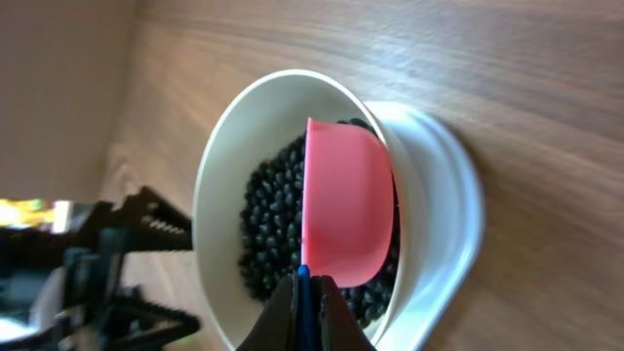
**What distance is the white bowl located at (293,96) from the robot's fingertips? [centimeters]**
13.6 cm

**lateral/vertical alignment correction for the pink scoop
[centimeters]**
right 1.5 cm / up 1.8 cm

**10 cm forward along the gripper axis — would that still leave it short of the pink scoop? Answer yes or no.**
no

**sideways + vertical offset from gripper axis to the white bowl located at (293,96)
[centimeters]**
left 1.0 cm / up 3.3 cm

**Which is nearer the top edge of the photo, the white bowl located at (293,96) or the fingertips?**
the white bowl located at (293,96)

